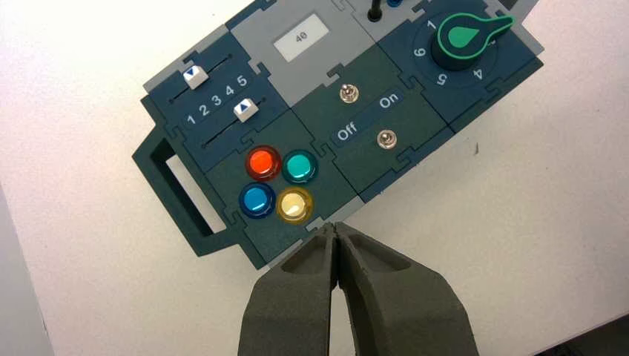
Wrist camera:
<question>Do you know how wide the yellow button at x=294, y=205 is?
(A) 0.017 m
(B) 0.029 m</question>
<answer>B</answer>
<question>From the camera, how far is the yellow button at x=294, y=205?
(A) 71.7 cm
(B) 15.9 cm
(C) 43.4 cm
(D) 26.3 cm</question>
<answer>D</answer>
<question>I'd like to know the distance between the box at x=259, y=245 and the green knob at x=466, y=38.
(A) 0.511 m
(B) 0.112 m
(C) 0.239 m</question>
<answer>C</answer>
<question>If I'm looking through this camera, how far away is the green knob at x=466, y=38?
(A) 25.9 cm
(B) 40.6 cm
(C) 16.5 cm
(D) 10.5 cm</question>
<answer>A</answer>
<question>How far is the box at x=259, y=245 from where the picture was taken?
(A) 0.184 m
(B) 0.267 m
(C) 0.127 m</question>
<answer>B</answer>
